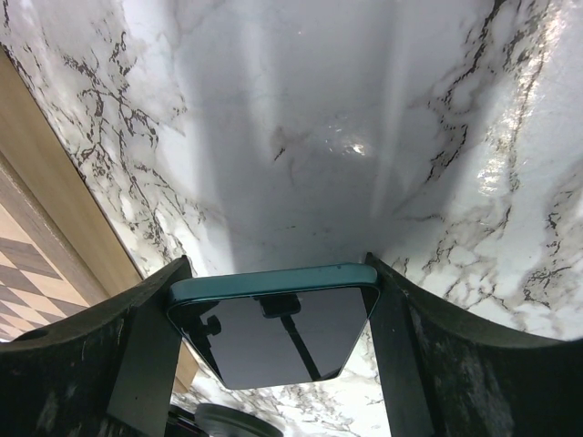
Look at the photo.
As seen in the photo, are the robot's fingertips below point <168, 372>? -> No.
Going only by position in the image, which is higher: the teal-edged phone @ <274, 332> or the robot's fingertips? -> The robot's fingertips.
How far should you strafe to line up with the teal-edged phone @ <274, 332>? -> Left: 0.002 meters.
